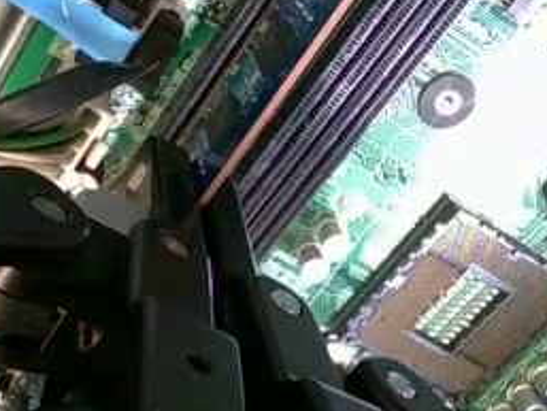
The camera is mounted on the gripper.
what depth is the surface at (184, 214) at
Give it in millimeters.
130 millimeters

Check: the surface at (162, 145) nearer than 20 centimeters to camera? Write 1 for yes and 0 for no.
1

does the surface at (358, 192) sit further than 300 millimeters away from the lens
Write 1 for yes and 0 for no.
0

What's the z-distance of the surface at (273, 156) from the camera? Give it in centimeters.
17.9 centimeters

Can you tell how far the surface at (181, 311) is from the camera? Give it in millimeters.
99 millimeters

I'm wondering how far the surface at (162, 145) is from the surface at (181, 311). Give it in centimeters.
5.7 centimeters

